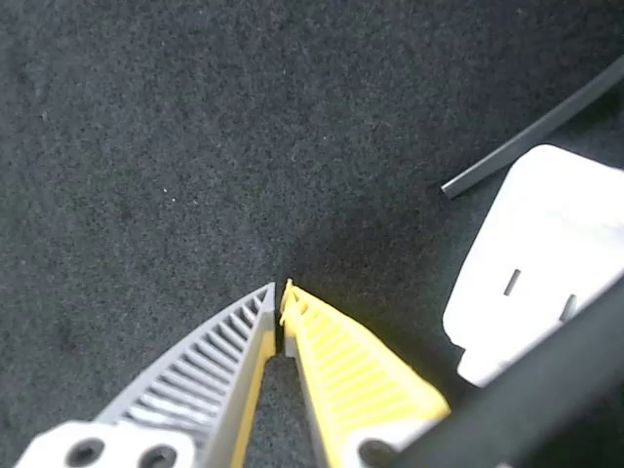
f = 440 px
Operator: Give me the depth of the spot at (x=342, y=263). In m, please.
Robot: ~0.126 meters.
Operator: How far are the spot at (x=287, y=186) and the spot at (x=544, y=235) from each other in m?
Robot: ~0.069 meters.
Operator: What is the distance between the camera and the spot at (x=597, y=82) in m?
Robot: ~0.114 meters.
